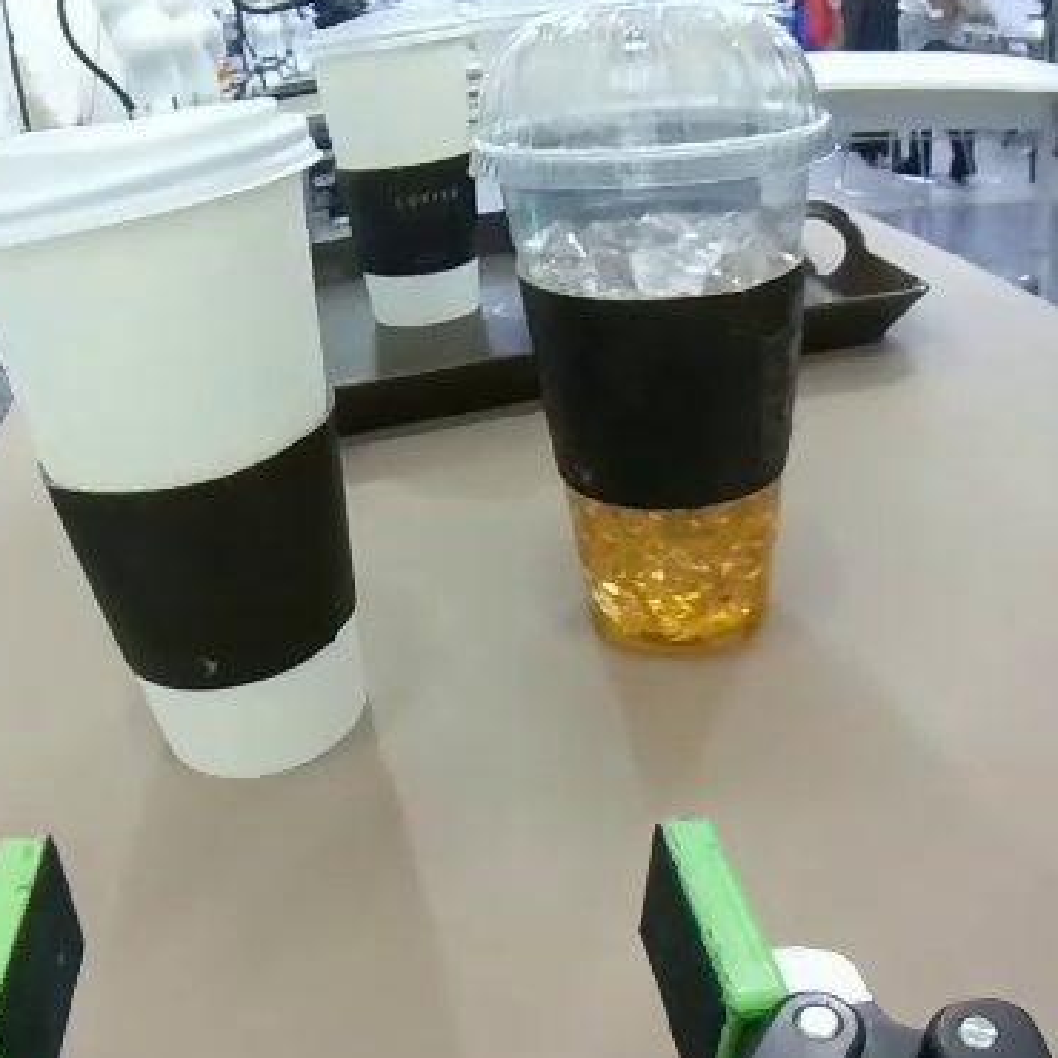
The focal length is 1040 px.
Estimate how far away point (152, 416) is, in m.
0.210
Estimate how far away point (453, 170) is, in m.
0.518
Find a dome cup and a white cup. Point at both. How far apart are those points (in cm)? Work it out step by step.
Dome cup: pixel (673, 364), depth ~ 24.3 cm
White cup: pixel (195, 476), depth ~ 22.1 cm
Offset across the image ~ 11.2 cm
Depth offset = 24.3 - 22.1 = 2.2 cm
Straight-line distance = sqrt(offset across the image**2 + depth offset**2) = sqrt(11.2**2 + 2.2**2) = 11.4 cm
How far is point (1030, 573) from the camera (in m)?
0.304
